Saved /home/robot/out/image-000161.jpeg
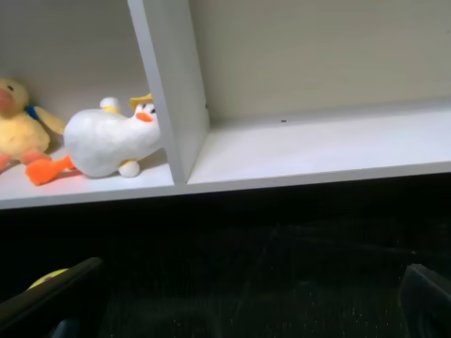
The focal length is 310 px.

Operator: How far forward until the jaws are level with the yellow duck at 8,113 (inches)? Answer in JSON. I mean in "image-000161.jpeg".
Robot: {"estimate_in": 12}
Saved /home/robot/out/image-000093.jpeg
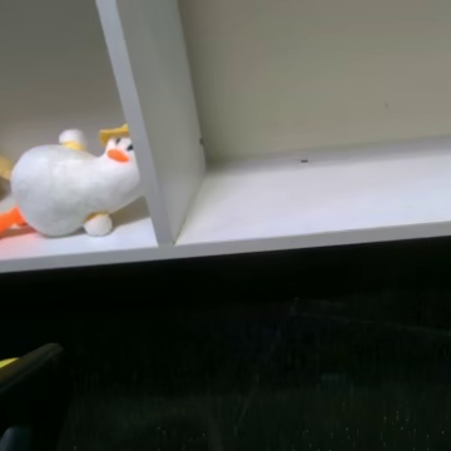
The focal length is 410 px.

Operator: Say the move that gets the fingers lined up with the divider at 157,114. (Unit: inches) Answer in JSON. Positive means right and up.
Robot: {"right_in": -3, "up_in": 0}
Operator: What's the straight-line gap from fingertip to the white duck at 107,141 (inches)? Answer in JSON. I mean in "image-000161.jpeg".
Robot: {"estimate_in": 11}
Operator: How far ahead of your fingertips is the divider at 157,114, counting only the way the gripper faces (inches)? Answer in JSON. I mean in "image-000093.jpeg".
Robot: {"estimate_in": 9}
